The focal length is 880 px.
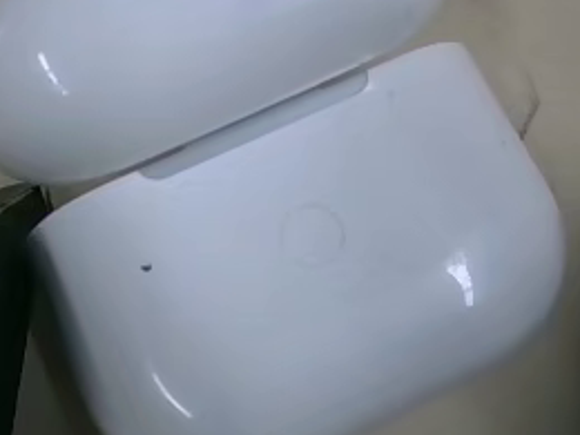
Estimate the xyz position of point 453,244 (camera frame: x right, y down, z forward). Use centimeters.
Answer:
(1.5, 0.2, 8.4)

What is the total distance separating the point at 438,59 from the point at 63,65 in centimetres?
3.8

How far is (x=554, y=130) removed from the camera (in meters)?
0.109

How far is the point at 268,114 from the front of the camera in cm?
8.5

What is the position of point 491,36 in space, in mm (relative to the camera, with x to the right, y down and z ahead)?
(25, -22, 108)

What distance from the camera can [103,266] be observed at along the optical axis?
0.082 metres

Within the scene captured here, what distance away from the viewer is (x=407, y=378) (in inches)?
3.25

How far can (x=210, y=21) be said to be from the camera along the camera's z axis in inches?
3.24

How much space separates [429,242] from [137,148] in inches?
1.13

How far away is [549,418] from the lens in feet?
0.332

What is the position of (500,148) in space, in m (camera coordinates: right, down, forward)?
(0.021, -0.007, 0.088)

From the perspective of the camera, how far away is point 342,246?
82mm

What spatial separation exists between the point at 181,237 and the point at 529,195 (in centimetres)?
3.4

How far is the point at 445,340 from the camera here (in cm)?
8.3

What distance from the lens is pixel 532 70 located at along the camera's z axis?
0.109 m

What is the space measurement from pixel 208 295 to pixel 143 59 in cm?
2.3

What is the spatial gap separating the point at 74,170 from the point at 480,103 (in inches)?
1.61

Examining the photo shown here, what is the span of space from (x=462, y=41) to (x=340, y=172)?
0.112 feet
